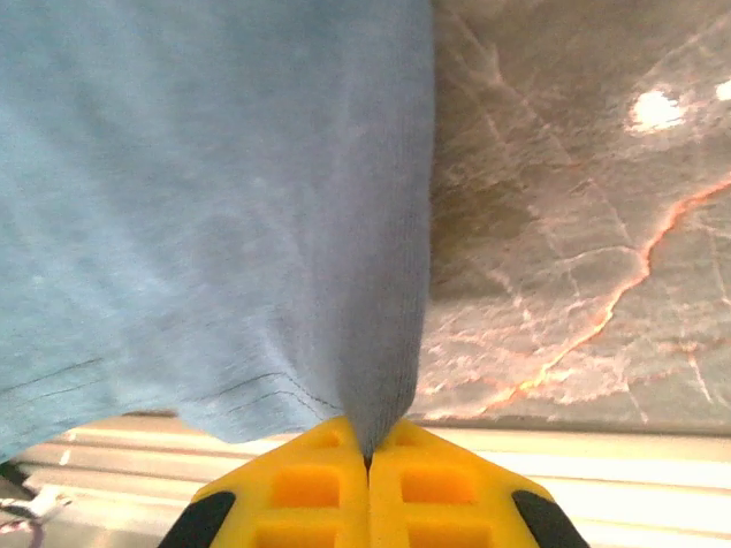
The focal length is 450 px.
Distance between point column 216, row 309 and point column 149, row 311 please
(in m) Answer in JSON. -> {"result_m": 0.024}
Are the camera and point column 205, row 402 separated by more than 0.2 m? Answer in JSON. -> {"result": false}
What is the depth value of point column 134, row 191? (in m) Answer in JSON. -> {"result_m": 0.106}
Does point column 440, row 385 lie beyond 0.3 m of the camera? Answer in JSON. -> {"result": false}
